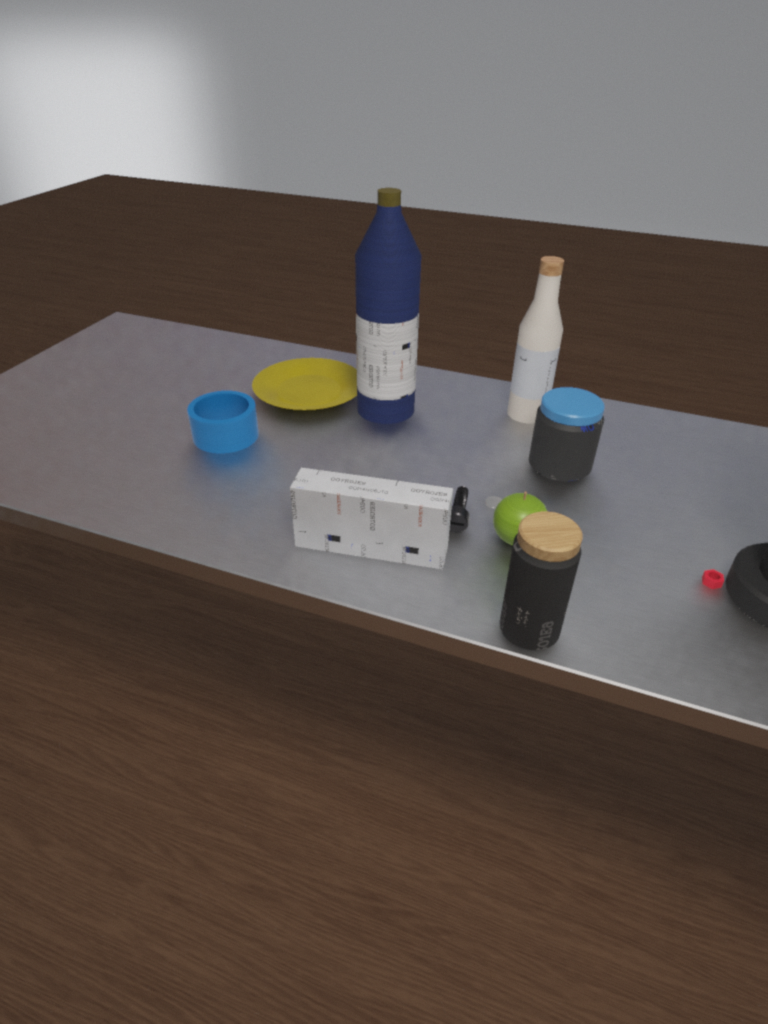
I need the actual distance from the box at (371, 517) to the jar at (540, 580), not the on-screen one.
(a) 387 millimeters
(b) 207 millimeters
b
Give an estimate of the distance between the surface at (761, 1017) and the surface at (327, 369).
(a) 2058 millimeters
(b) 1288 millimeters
b
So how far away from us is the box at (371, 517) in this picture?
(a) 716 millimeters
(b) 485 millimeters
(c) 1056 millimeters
a
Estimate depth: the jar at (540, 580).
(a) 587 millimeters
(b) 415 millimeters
a
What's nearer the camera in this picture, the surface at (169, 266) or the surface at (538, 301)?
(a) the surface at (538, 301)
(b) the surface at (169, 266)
a
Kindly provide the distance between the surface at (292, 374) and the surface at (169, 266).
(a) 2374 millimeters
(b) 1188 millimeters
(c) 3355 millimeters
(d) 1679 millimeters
c
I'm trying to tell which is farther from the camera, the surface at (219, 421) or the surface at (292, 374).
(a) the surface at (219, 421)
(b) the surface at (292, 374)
b
